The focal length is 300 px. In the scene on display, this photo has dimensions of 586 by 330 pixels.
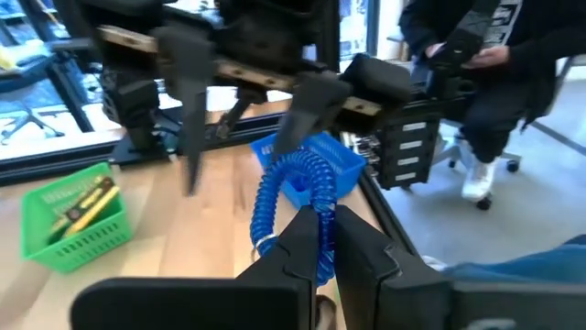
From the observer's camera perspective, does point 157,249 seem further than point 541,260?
No

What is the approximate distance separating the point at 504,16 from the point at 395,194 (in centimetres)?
89.0

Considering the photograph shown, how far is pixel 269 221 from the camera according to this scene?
0.429 feet

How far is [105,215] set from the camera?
0.387 m

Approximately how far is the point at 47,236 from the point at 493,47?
1333 millimetres

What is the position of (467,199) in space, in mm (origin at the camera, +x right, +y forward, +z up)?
(844, 1448, -155)

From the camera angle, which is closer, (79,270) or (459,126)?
(79,270)

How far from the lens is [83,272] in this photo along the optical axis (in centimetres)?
37.3

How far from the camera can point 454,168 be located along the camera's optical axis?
170.7 cm

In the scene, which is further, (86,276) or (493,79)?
(493,79)

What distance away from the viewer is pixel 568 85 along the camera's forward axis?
7.801 feet

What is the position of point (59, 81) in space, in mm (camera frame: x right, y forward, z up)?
(-1451, 1805, 534)

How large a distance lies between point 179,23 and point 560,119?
264.6 cm

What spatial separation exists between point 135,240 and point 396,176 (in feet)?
1.743

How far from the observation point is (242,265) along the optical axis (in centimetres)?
36.1

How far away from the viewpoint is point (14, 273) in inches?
15.04

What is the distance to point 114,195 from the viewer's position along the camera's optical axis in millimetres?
389

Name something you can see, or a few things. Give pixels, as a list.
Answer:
- blue coil ring (295, 187)
